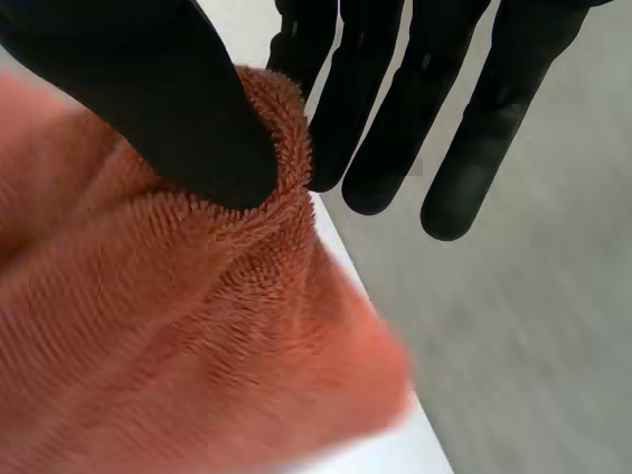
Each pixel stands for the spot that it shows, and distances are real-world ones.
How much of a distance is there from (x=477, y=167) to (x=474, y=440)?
0.57 metres

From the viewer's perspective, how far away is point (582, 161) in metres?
0.58

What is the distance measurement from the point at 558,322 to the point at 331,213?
0.37 m

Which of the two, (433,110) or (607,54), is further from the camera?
(607,54)

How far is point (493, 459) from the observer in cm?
57.4

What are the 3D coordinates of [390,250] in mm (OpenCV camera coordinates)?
(116, 20, 686)

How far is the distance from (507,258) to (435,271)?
3.91 inches

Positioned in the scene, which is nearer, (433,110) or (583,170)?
(433,110)

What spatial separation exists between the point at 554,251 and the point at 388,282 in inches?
9.08

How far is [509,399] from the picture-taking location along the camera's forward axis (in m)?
0.58

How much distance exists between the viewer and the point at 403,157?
13.9 cm

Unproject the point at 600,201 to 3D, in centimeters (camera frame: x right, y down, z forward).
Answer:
(36.5, -4.6, 56.4)

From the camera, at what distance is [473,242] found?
24.83 inches

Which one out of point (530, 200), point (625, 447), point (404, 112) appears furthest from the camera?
point (530, 200)

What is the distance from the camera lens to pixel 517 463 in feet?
1.84

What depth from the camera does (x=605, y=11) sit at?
59.6 centimetres

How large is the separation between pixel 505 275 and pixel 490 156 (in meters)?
0.53

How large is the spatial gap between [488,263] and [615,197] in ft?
0.58

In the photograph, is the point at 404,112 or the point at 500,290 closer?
the point at 404,112

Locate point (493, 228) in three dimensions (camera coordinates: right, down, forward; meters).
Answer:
(0.250, -0.013, 0.620)

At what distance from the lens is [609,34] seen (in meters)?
0.59

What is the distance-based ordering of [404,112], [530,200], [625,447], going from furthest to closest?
[530,200] → [625,447] → [404,112]

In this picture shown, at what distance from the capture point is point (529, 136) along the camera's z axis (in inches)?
24.28
